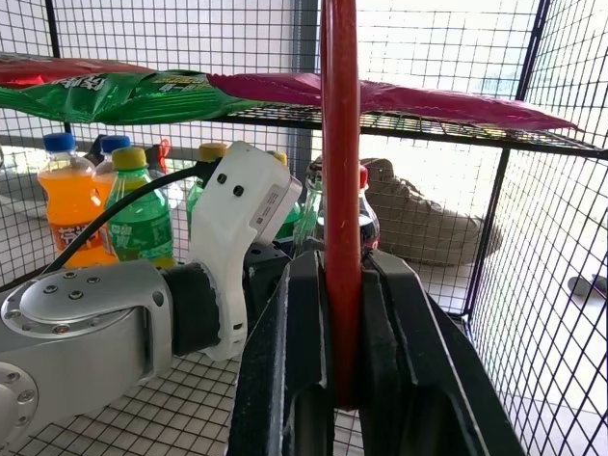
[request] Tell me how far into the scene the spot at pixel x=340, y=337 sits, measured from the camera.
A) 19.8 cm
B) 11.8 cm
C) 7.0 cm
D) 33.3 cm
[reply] C)
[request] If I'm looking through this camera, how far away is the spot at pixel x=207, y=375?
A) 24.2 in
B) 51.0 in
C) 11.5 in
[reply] C)
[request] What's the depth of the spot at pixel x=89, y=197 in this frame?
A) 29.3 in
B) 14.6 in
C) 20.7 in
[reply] B)
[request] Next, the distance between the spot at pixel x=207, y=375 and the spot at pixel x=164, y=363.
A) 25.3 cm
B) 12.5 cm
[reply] B)
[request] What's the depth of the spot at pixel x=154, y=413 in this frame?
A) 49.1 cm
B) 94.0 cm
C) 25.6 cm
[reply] C)
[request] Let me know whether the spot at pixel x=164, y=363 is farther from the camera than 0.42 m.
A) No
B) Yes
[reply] A)
